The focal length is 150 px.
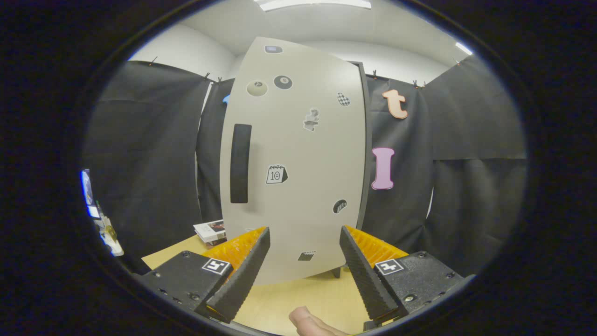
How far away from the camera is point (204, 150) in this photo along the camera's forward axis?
38.44 inches

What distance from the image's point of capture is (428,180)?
0.85 m

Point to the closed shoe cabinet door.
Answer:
(298, 158)

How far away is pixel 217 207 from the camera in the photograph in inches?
38.92

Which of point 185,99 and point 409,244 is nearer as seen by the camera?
point 185,99

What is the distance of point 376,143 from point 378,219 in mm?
592

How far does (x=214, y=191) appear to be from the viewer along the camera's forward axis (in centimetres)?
98.2

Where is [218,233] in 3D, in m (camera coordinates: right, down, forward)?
(-0.416, 0.332, 0.616)

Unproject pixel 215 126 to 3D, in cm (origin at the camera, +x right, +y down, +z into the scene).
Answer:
(-66.8, -41.2, 97.1)

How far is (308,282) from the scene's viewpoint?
0.47m

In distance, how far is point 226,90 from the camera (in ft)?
3.17

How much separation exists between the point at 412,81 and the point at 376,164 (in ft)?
3.15

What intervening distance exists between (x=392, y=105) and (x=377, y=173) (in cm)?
58.8

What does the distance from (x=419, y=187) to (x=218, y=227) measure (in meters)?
1.32

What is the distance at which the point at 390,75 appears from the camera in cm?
83.7

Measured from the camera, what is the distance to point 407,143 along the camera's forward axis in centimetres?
86.6
